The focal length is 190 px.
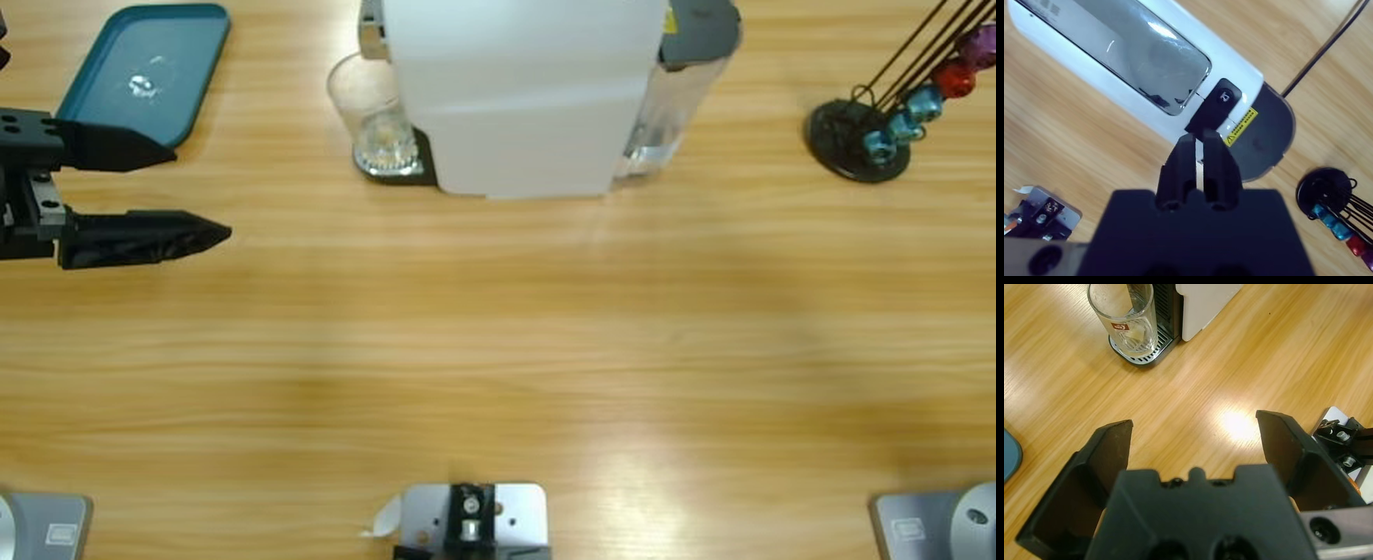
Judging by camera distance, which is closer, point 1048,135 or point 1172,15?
point 1172,15

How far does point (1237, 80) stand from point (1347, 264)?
0.541 metres

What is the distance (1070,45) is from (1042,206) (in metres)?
0.365

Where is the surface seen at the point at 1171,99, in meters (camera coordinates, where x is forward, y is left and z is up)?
(0.144, 0.013, 0.029)

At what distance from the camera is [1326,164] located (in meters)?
0.374

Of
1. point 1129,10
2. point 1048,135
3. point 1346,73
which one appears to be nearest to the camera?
point 1129,10

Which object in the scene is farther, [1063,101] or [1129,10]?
[1063,101]

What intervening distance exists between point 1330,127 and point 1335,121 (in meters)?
0.014

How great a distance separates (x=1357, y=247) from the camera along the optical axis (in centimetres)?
25.6

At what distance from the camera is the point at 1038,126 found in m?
0.375

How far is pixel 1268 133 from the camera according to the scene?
19.8 centimetres

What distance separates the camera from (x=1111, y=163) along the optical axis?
38.5 centimetres

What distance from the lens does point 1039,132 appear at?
0.377 meters

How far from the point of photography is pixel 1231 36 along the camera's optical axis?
0.339m

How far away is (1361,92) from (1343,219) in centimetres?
23.5

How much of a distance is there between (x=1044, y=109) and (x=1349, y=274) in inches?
29.23

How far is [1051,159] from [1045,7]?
1.082 ft

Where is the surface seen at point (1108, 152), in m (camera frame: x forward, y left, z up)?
(0.381, 0.154, -0.027)

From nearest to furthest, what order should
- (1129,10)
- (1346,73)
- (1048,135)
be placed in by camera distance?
(1129,10), (1346,73), (1048,135)

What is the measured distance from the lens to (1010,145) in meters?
0.383

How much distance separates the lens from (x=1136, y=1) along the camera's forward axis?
0.137m

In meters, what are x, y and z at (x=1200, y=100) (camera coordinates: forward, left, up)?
(0.141, -0.009, 0.027)

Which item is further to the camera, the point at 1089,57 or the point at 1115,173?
the point at 1115,173
